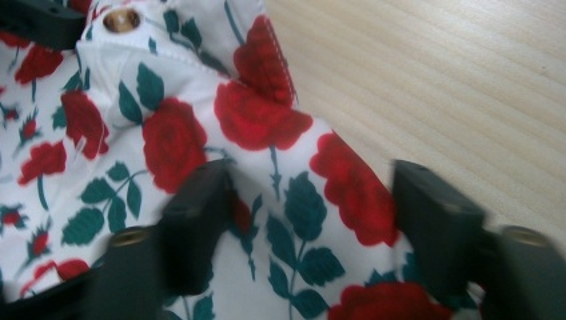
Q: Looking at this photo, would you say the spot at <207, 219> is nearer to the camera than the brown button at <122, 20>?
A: yes
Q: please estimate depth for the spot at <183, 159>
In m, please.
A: 0.101
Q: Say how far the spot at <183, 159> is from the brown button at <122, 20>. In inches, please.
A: 2.0
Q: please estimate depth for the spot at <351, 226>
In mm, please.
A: 85
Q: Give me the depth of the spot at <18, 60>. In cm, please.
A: 15.5
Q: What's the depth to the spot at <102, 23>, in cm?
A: 9.4
